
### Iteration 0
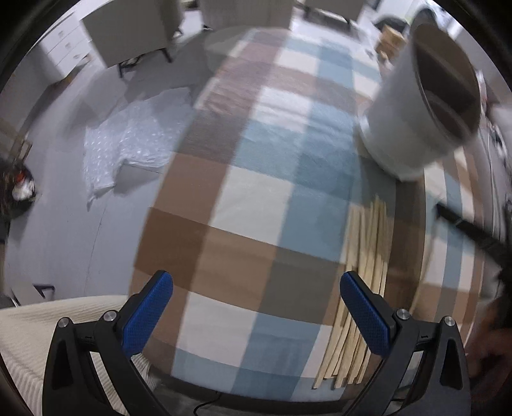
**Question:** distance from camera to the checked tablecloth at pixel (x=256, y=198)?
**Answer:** It's about 0.184m away.

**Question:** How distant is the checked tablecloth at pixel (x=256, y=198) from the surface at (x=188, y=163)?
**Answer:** My estimate is 0.079m.


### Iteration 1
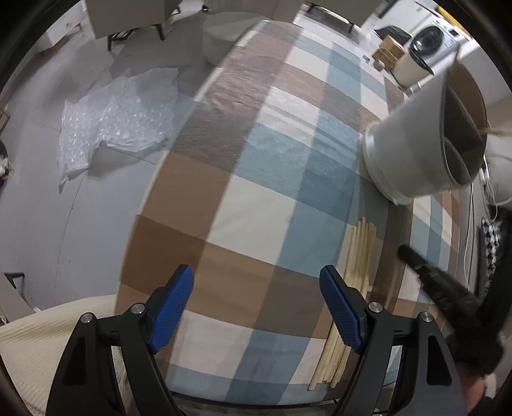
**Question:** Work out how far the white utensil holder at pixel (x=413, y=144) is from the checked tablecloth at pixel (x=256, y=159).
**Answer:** Close to 0.155m.

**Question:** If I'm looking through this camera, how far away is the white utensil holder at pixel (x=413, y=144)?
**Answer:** Roughly 0.130m from the viewpoint.

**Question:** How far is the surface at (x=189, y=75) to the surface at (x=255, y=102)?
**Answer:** I get 0.559m.


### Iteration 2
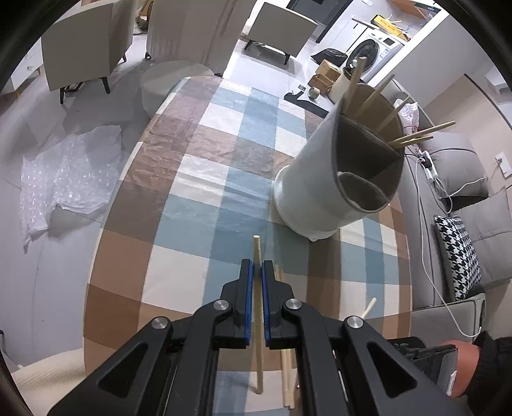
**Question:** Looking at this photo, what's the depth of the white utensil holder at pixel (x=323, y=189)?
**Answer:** Approximately 0.178m.

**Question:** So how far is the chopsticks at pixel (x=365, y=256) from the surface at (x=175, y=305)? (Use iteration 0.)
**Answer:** Best guess: 0.191m.

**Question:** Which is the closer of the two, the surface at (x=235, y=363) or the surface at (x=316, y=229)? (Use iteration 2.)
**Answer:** The surface at (x=235, y=363), it seems.


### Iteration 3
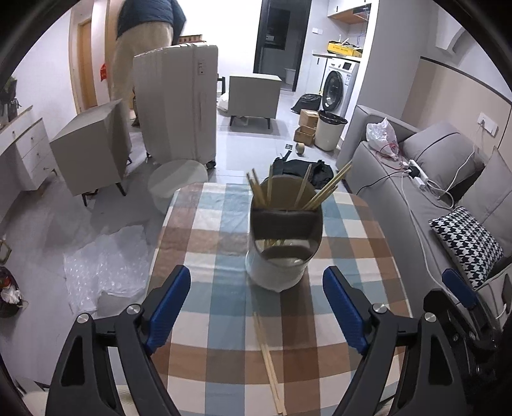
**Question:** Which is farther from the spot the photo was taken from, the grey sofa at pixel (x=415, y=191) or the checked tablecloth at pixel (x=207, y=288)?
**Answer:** I think the grey sofa.

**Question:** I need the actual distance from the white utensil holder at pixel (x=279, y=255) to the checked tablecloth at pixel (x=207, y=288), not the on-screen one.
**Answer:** Roughly 0.155m.

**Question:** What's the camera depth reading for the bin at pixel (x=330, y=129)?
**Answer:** Looks like 1.337m.

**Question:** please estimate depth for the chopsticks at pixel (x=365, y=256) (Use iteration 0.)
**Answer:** 0.176m, roughly.

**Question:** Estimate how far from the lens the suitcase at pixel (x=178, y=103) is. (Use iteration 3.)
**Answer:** That's 0.717m.

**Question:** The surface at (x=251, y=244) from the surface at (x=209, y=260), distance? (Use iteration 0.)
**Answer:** Approximately 0.040m.

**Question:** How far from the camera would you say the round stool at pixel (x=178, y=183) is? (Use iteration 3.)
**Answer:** About 0.782m from the camera.

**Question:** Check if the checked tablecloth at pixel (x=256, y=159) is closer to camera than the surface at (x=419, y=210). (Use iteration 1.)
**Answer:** yes

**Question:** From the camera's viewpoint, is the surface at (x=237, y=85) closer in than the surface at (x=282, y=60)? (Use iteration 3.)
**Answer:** yes

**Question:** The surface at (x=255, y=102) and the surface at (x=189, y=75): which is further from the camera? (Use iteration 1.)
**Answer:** It's the surface at (x=189, y=75).

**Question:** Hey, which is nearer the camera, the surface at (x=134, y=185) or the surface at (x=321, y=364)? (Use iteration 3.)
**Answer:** Looks like the surface at (x=321, y=364).

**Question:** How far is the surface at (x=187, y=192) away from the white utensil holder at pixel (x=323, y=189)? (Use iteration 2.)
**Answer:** Approximately 0.153m.

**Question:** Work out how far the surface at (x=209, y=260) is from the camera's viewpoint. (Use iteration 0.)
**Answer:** Roughly 0.170m.

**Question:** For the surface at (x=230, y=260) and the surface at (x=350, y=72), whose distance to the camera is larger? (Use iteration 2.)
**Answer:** I'd go with the surface at (x=350, y=72).

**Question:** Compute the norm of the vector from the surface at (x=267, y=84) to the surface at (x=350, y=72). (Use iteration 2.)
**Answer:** They're about 0.676m apart.

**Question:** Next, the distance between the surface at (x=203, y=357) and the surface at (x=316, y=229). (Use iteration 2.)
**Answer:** Approximately 0.209m.

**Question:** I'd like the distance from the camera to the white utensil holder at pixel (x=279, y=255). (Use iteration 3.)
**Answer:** Around 0.291m.

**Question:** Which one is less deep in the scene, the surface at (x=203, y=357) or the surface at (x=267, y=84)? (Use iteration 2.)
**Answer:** The surface at (x=203, y=357) is closer.

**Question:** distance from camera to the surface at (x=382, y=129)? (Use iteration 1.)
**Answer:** It's 0.173m away.

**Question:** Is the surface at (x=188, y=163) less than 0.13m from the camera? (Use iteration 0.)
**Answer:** no

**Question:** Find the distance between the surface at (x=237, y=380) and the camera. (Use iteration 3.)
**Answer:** Close to 0.238m.

